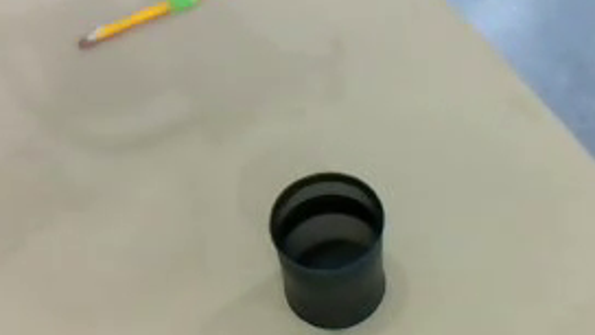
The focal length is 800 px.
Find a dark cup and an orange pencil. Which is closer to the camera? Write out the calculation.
Dark cup: pixel (329, 217), depth ≈ 61.1 cm
Orange pencil: pixel (95, 38), depth ≈ 79.8 cm
Comparison: 61.1 < 79.8
Closer: dark cup
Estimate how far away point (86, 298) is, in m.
0.650
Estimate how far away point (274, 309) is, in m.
0.635
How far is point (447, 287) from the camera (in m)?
0.636
